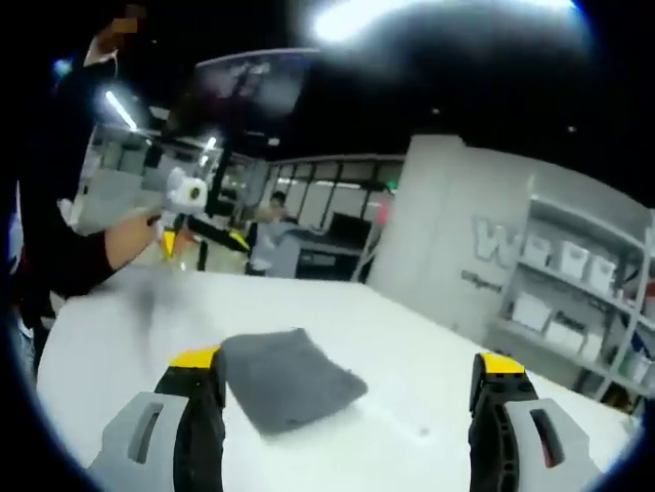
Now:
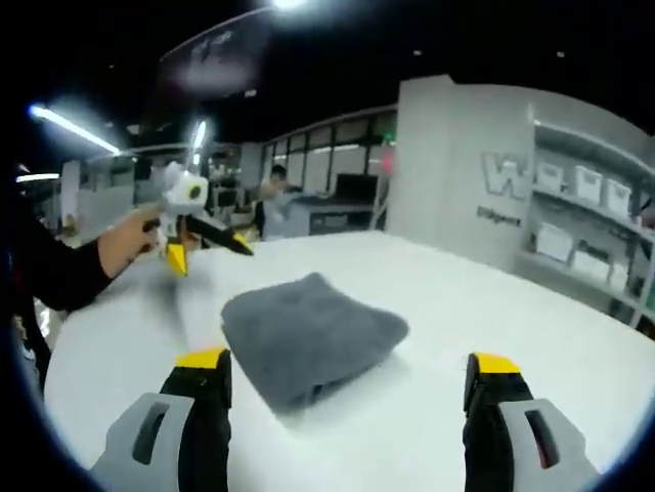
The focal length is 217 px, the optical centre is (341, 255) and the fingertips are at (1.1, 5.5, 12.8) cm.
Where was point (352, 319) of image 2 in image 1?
[324, 372]
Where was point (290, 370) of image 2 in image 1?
[272, 404]
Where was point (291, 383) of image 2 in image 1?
[272, 414]
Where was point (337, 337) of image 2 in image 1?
[310, 384]
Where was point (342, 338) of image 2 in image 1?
[314, 386]
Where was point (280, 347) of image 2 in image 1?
[268, 386]
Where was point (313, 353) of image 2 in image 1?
[292, 394]
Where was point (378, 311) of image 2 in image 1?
[344, 370]
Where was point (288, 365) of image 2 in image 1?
[270, 399]
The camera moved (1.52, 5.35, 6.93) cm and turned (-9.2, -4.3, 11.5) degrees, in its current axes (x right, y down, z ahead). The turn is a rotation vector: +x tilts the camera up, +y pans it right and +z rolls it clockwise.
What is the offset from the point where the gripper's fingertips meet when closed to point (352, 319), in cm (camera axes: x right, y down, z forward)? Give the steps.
Match in image 1: (324, 372)
Lens distortion: too large to triangulate
Estimated depth ≈ 24.9 cm
Right of the camera ≈ 1.4 cm
Down from the camera ≈ 7.6 cm
Offset = (right, down, depth) − fingertips = (1.4, 7.6, 24.9) − (1.1, 5.5, 12.8) = (0.3, 2.1, 12.1) cm
Is that point where the fingertips would close? no
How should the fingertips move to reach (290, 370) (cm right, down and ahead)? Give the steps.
Match in image 1: (272, 404)
Lens distortion: too large to triangulate
Estimated depth ≈ 18.3 cm
Right of the camera ≈ -4.9 cm
Down from the camera ≈ 11.1 cm
Offset = (right, down, depth) − fingertips = (-4.9, 11.1, 18.3) − (1.1, 5.5, 12.8) = (-6.0, 5.6, 5.5) cm
Is that point where the fingertips would close? no
